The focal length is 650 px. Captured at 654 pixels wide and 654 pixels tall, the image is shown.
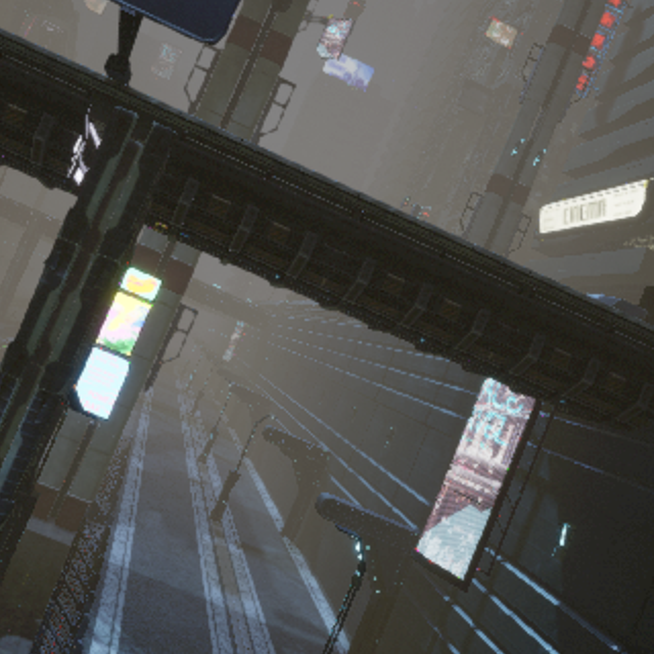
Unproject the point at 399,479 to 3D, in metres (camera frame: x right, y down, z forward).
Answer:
(2.58, 5.92, 26.85)

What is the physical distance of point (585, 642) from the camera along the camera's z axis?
599 inches

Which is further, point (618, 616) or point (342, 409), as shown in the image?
point (342, 409)

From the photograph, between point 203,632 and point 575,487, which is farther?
point 203,632

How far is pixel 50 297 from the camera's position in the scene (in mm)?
12667

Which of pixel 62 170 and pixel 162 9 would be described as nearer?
pixel 162 9

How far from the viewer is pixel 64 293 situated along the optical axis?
1516cm

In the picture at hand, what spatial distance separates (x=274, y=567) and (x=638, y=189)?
28846 millimetres

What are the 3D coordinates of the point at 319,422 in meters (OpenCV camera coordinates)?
(-0.74, 5.42, 38.61)

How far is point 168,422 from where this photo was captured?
169 ft

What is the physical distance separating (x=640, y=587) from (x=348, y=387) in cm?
2230

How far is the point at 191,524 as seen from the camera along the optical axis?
2921 centimetres

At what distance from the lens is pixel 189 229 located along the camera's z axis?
1349 cm

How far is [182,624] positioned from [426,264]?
13.3 metres

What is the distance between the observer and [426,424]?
86.3 ft

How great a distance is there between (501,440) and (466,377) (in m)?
3.96

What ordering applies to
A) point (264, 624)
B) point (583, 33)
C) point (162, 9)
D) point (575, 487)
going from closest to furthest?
point (162, 9), point (575, 487), point (264, 624), point (583, 33)

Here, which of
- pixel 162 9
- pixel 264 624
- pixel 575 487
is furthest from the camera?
pixel 264 624

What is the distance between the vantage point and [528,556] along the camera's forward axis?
1824 cm

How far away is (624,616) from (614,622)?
0.29 m

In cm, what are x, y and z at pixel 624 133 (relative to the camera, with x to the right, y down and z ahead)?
(1847, -1250, 4493)

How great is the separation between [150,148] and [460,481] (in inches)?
576

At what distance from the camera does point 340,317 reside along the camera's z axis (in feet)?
152
